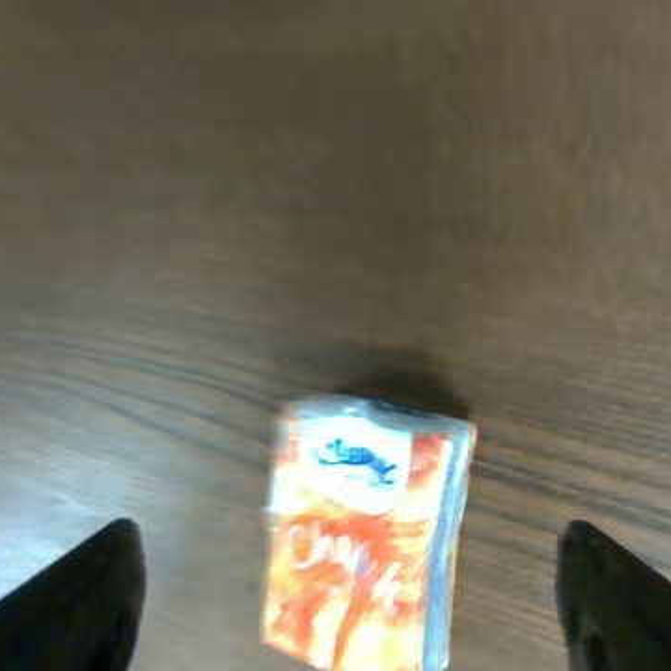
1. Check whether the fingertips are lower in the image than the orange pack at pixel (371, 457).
yes
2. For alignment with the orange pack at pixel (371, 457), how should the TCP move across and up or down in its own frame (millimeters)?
right: 7 millimeters, down: 27 millimeters
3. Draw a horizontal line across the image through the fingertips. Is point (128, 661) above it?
no
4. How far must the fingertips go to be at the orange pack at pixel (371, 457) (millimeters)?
69 millimeters
